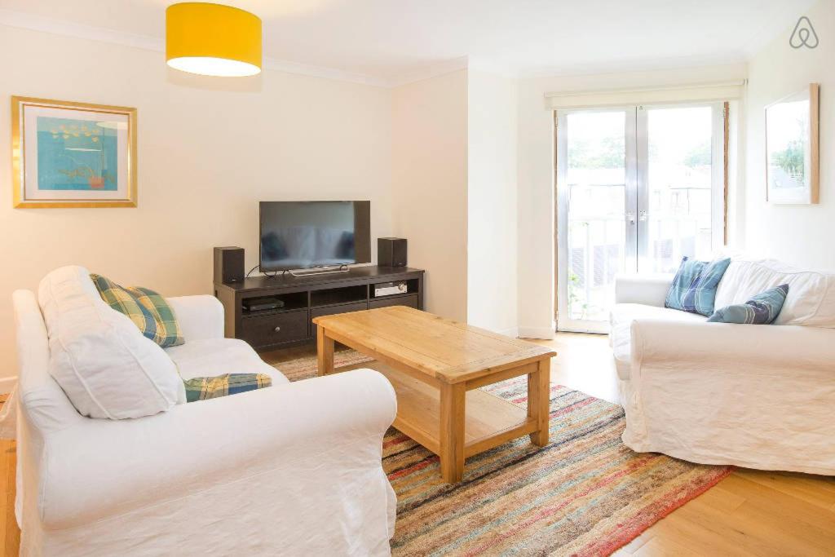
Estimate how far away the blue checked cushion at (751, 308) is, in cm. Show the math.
Edge pixels: (707, 321), (788, 289)
Actual size ≈ 39.6 cm
Size in pixels = √((788 − 707)² + (321 − 289)²) = 87 px
Focal length ≈ 580 px
Depth = focal length × actual size / size in pixels = 580 × 39.6 / 87 = 264.0 cm
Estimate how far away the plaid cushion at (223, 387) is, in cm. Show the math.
Edge pixels: (185, 391), (270, 378)
Actual size ≈ 26.0 cm
Size in pixels = √((270 − 185)² + (391 − 378)²) = 86 px
Depth = focal length × actual size / size in pixels = 580 × 26.0 / 86 = 175.3 cm
